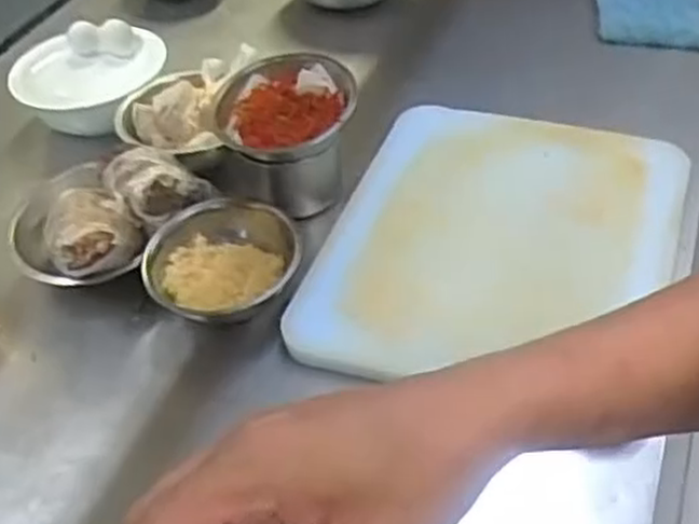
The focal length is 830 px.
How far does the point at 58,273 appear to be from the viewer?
83.7 centimetres

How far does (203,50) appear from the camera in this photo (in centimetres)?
129.2

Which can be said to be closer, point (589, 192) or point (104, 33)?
point (589, 192)

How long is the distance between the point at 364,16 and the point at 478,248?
0.492 m

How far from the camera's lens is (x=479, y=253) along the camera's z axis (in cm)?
87.5

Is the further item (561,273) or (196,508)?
(561,273)

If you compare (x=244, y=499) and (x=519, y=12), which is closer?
(x=244, y=499)

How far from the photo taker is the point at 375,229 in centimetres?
85.7

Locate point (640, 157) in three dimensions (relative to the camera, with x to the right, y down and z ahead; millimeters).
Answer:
(316, -113, 874)

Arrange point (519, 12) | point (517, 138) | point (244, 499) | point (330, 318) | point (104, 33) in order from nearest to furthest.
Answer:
point (244, 499)
point (330, 318)
point (517, 138)
point (104, 33)
point (519, 12)

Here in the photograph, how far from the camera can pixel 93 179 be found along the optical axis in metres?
0.919

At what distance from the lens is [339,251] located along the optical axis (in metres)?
0.857

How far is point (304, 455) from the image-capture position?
28.7cm

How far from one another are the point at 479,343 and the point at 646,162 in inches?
10.62

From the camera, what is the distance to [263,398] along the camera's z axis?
0.785 m

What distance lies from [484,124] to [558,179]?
0.109m

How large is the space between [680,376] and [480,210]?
53.9 cm

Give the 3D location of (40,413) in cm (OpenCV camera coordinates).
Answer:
(-28.0, 13.7, 78.3)

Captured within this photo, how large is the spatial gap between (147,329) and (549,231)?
42.9cm

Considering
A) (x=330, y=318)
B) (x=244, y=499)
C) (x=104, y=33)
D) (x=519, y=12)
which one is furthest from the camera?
(x=519, y=12)

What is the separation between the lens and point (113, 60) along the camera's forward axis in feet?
3.557

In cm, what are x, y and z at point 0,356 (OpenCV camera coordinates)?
(-34.9, 9.3, 86.4)

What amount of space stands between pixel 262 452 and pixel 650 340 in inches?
6.79
